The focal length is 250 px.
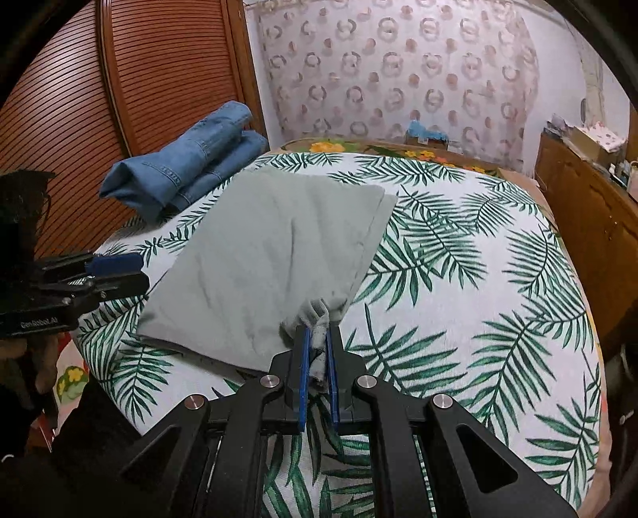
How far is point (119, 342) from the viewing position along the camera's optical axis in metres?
0.17

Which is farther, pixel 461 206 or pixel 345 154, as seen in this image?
pixel 345 154

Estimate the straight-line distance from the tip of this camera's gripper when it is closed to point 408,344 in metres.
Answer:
0.07

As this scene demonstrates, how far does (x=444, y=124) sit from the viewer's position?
161.5 cm

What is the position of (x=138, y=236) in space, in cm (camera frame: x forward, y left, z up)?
(30.5, 26.8, 5.5)

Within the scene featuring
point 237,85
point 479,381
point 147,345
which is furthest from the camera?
point 237,85

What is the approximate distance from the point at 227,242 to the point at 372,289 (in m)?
0.15

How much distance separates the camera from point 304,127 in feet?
6.95

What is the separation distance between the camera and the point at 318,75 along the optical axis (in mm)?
1699

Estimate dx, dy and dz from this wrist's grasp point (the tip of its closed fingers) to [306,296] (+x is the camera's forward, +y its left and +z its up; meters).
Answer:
(0.064, 0.008, 0.019)

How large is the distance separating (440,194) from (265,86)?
239.4 centimetres

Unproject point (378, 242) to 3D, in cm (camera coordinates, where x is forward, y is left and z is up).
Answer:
(24.1, -6.1, 3.0)

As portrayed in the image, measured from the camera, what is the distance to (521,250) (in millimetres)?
218

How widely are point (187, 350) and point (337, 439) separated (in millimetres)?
126

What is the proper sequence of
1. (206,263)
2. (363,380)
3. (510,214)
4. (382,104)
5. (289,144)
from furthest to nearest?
1. (382,104)
2. (289,144)
3. (510,214)
4. (206,263)
5. (363,380)

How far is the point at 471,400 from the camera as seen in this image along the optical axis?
125 millimetres

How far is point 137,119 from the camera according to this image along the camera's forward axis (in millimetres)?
625

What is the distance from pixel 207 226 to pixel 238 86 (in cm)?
131.7

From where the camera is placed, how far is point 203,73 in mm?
820

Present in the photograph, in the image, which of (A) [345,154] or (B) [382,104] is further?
(B) [382,104]

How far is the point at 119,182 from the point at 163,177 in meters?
0.09

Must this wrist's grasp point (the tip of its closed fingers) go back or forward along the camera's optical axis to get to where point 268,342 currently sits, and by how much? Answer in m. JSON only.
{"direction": "forward", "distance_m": 0.036}

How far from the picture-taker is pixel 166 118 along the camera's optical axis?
75.3cm

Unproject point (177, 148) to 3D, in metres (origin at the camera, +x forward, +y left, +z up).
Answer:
(0.336, 0.234, 0.211)

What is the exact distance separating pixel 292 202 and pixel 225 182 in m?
0.18

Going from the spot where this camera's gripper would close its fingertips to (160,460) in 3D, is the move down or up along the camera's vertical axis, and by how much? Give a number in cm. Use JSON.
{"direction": "down", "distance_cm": 1.9}
